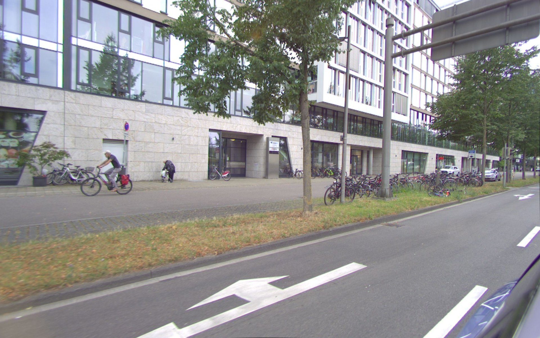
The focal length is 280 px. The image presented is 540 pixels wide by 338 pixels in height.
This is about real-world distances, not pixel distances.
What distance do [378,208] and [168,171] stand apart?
42.6 feet

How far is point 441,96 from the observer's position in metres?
21.2

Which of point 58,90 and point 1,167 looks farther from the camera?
point 58,90

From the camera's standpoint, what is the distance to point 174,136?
18781mm

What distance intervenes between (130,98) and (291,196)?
11615 millimetres

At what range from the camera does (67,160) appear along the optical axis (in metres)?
15.0

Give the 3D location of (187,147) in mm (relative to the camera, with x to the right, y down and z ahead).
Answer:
(-5485, -1250, 19373)

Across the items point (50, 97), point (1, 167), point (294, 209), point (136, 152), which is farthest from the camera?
point (136, 152)

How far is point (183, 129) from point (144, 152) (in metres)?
3.05

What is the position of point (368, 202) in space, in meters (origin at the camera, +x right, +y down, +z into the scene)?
(3.76, 1.30, 10.27)

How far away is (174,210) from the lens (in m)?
8.88

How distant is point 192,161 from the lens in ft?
64.3

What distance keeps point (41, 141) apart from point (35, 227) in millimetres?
10344

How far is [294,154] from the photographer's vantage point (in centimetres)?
2623

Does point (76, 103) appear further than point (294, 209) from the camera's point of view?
Yes

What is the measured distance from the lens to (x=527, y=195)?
15.2 meters

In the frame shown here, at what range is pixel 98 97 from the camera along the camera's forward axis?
625 inches

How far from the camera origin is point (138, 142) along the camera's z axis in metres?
17.3

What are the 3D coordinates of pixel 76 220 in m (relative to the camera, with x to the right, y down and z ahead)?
(-4.86, 1.35, 7.14)

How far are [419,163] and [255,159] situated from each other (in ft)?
111

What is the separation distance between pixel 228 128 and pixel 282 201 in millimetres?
11268

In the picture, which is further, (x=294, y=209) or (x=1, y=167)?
(x=1, y=167)

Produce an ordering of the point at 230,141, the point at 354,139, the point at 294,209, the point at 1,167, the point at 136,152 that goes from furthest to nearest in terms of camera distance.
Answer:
the point at 354,139
the point at 230,141
the point at 136,152
the point at 1,167
the point at 294,209
